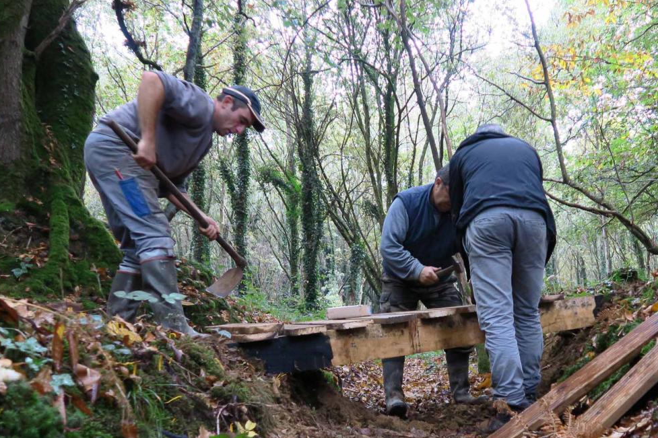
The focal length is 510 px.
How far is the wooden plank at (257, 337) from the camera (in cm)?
352.9
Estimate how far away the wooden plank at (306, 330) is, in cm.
367.4
